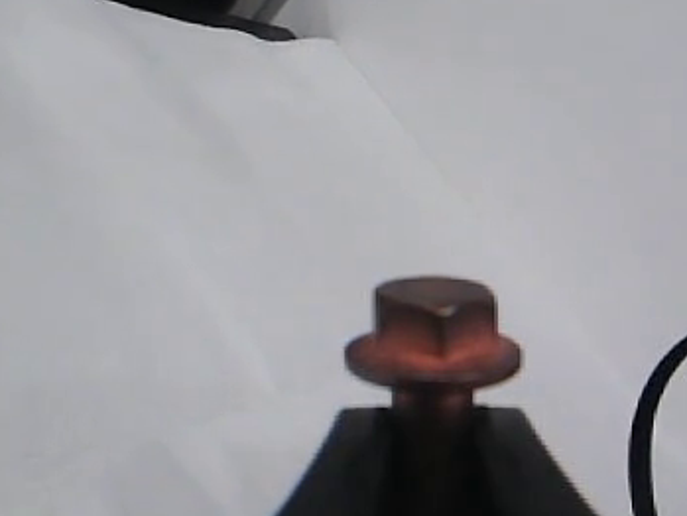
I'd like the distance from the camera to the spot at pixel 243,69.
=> Around 703 mm.
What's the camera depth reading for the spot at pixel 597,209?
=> Around 732 mm.
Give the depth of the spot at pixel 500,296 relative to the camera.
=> Around 703 mm.
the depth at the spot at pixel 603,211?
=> Around 729 mm.
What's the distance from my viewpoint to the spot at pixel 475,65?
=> Around 781 mm.
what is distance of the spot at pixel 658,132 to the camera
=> Around 701 mm.
